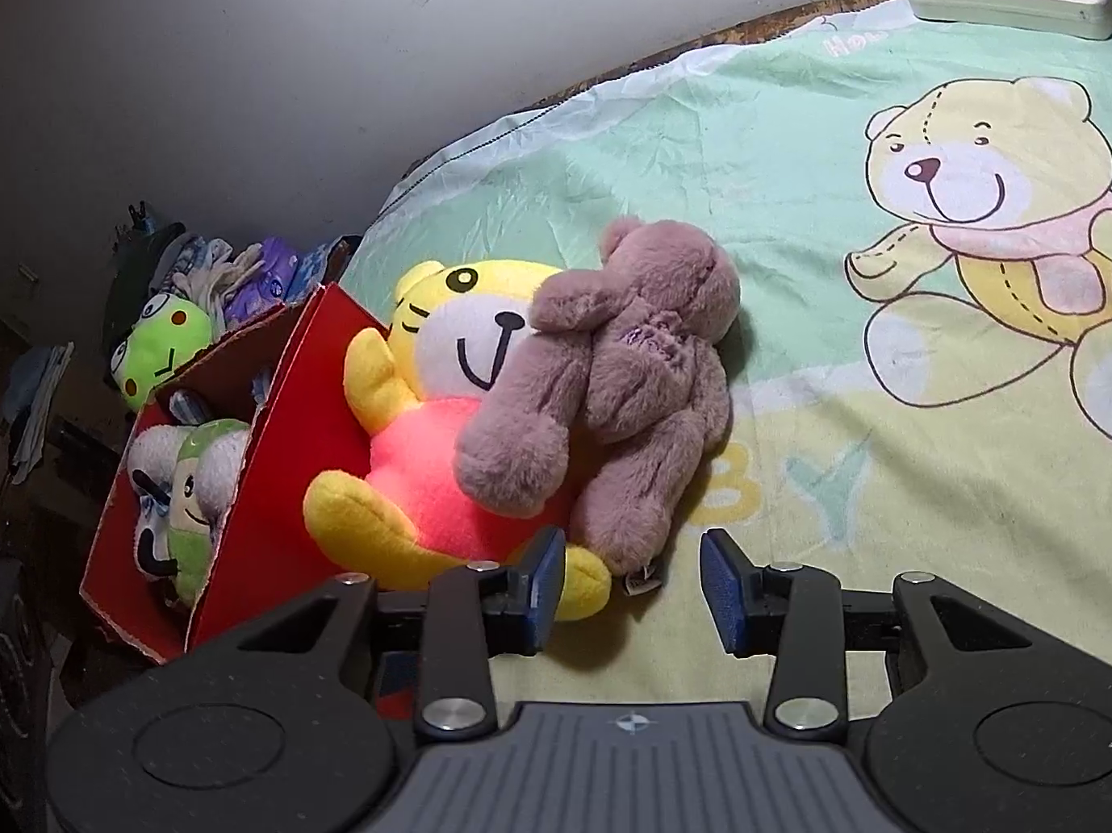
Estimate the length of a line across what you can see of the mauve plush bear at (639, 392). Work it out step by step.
Actual size ~ 9.3 cm
Edge pixels: (531, 335), (723, 438)
Size in the image = sqrt((723 - 531)**2 + (438 - 335)**2) = 218 px
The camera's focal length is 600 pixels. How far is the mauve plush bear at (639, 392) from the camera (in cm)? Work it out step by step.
Depth = focal length * actual size / size in the image = 600 * 9.3 / 218 = 25.6 cm
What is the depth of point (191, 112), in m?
0.64
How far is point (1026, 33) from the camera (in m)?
0.29
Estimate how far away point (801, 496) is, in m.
0.23
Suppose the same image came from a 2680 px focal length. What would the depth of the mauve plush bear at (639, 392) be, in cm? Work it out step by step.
Depth = focal length * actual size / size in the image = 2680 * 9.3 / 218 = 114.3 cm
